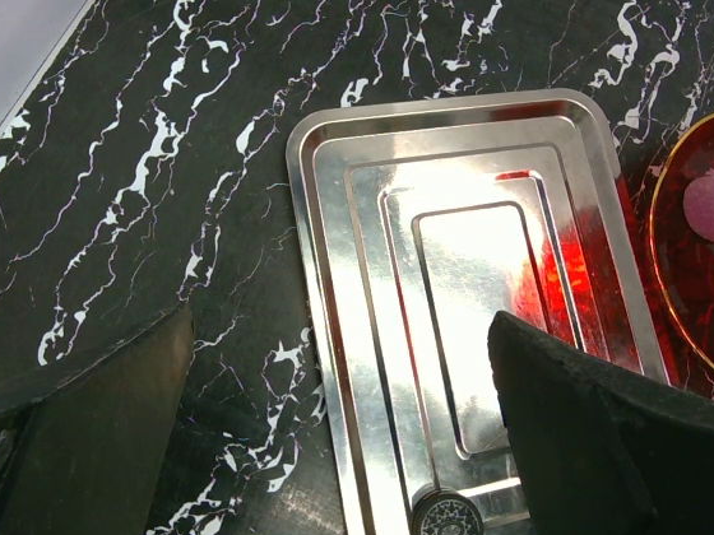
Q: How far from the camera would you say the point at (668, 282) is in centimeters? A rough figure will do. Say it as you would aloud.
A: Thirty-nine centimetres.
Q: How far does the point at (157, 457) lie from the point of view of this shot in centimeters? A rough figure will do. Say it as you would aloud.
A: Twelve centimetres.
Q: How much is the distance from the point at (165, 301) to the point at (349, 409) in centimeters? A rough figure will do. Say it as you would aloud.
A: Fourteen centimetres.
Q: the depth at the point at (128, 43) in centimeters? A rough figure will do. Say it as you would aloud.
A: Thirty-six centimetres.
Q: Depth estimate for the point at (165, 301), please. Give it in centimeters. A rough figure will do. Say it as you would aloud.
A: Thirty-three centimetres.
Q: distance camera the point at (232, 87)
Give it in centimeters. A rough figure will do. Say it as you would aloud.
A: Thirty-seven centimetres.
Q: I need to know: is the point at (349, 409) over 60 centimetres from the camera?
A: No.
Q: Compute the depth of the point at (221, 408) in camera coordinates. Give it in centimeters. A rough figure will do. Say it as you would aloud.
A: Thirty-three centimetres.
